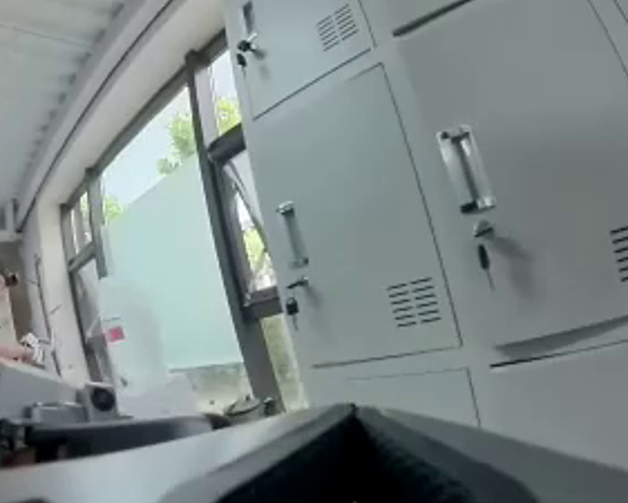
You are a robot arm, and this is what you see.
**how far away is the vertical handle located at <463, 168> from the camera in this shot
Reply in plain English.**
The depth is 15 inches.

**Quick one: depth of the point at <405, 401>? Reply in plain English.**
The camera is 18 inches from the point at <405, 401>.

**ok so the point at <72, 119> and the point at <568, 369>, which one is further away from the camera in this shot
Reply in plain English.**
The point at <72, 119>.

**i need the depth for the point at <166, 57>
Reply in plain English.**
Close to 71 inches.

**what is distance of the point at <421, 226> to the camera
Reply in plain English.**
Close to 17 inches.

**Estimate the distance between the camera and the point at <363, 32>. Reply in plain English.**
Somewhere near 18 inches.

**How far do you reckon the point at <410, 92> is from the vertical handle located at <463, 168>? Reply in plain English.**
approx 6 inches

